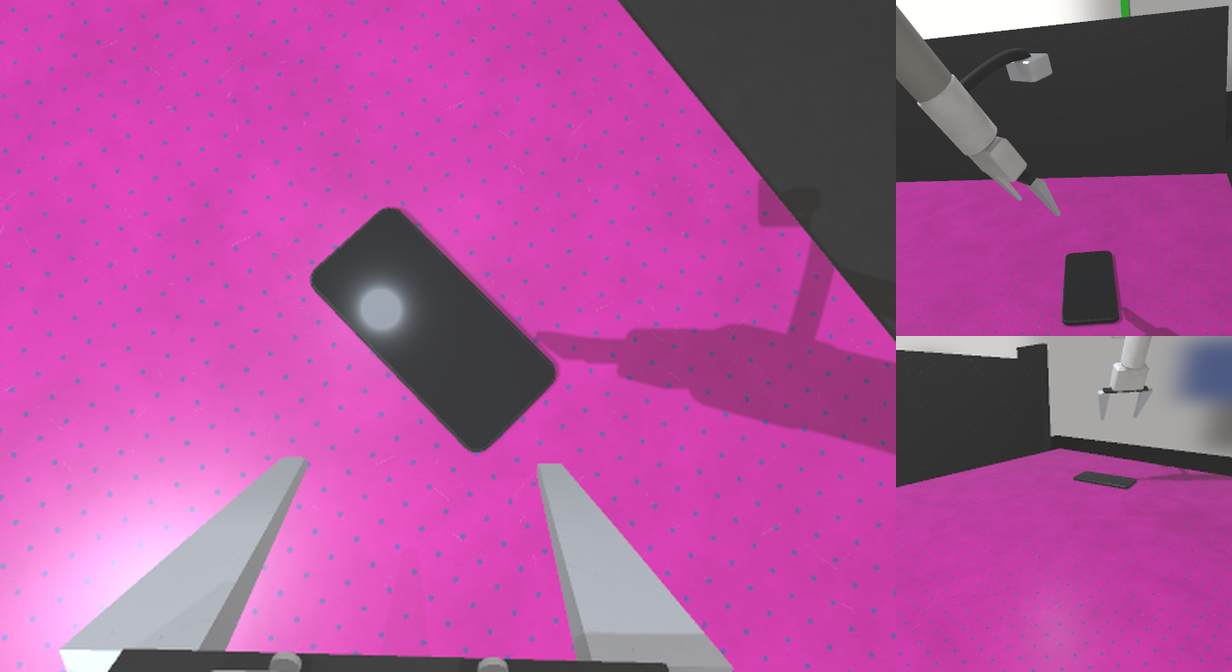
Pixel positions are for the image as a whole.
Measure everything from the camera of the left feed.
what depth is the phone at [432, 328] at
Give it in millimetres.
About 322 mm

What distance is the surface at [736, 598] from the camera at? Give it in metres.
About 0.307 m

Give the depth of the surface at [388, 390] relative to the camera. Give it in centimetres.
About 32.4 cm

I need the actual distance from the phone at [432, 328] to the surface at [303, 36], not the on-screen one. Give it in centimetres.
About 23.2 cm

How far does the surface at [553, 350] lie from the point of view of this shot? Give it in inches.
About 13.0 in

